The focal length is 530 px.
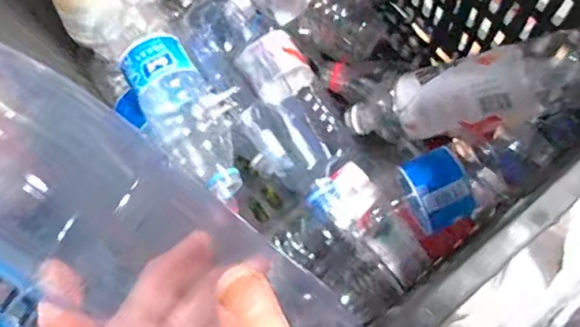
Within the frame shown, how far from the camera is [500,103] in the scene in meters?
0.419

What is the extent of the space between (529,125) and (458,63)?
0.255ft

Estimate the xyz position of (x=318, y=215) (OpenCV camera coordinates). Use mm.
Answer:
(27, 47, 497)

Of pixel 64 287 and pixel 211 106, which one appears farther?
pixel 211 106

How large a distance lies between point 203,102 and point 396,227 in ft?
0.700

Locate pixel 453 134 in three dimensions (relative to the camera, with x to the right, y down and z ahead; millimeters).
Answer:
(140, -24, 446)

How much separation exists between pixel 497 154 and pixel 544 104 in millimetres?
57

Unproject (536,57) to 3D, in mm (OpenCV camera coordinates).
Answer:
(191, -82, 393)

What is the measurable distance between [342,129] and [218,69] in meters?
0.141

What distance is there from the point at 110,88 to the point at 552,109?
1.508ft

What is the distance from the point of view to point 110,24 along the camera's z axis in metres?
0.561

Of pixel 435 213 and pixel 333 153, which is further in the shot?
pixel 333 153

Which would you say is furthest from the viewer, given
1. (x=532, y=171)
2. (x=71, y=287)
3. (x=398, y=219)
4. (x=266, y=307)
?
(x=398, y=219)

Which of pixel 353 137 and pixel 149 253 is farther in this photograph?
pixel 353 137

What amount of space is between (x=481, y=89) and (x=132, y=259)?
309 millimetres

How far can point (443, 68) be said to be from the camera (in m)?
0.450

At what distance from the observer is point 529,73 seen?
39.8cm

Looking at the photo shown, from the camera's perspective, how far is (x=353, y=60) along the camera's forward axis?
562 mm

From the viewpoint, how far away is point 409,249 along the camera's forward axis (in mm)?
476

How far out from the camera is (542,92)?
399 millimetres

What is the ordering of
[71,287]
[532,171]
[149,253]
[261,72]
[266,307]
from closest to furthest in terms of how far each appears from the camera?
[266,307]
[71,287]
[149,253]
[532,171]
[261,72]

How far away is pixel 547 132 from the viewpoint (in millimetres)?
408

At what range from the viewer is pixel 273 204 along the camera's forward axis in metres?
0.565
